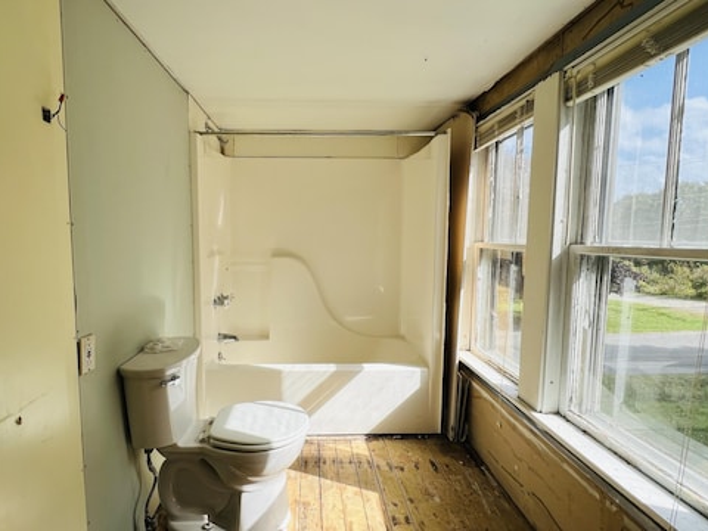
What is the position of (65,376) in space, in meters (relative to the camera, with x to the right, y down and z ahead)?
(-0.86, 0.33, 1.05)

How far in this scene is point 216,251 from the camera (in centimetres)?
275

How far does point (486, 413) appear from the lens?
2.23 m

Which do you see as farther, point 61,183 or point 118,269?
point 118,269

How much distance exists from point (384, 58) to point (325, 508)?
2227 mm

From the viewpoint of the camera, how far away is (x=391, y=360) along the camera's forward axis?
10.2 feet

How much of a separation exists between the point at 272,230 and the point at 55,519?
255 cm

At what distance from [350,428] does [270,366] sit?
68 centimetres

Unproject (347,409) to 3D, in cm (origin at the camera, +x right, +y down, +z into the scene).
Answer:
(-6, 97, 252)

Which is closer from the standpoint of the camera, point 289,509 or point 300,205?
point 289,509

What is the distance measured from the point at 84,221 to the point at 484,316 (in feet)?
7.43

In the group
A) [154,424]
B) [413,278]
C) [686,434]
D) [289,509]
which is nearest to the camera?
[686,434]

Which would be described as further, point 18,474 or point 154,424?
point 154,424

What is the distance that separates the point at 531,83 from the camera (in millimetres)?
1853

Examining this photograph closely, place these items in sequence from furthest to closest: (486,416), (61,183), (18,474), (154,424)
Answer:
(486,416) > (154,424) > (61,183) > (18,474)

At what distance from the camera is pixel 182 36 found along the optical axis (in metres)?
1.53

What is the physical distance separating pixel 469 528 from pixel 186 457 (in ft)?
4.38

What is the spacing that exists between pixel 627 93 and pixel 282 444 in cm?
189

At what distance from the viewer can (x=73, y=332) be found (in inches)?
42.4

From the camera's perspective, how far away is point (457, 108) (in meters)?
2.60

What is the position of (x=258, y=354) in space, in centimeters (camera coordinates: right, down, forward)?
(-85, 78, 321)

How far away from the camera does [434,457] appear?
2347 millimetres

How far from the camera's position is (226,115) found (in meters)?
2.61
